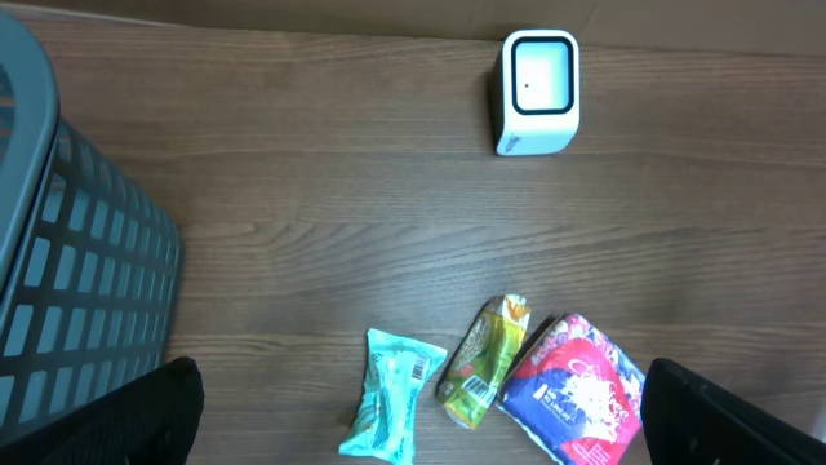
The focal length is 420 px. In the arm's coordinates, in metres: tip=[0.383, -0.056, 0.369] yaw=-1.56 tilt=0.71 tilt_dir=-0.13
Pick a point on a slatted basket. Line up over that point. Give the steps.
Slatted basket: pixel (78, 258)
Going straight down, the gripper lands at: (375, 347)
Offset right in the image ~ -0.193 m
Offset up in the image ~ 0.056 m
Image right, in the arm's axes = (cos(yaw), sin(yaw)) = (cos(-1.56), sin(-1.56)) = (0.011, -1.000)
Image up, in the arm's axes = (-sin(yaw), cos(yaw)) = (1.000, 0.011)
Move = offset right * image right + offset up * image up = -0.193 * (0.011, -1.000) + 0.056 * (1.000, 0.011) = (0.054, 0.194) m
New position = tip + move = (0.383, -0.056) + (0.054, 0.194) = (0.437, 0.138) m
Distance to move = sqrt(0.054**2 + 0.194**2) = 0.201 m
Lined up already (within 0.02 m)? 0.201 >= 0.02, so no
